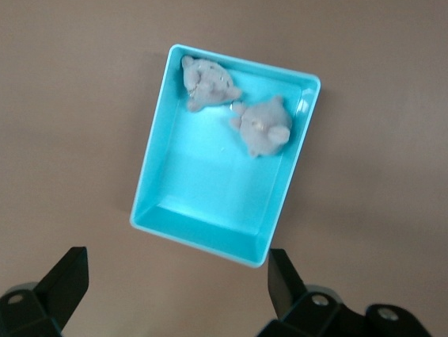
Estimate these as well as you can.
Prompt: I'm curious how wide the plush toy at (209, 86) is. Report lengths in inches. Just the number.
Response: 3.2

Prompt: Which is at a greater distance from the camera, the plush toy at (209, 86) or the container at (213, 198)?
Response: container

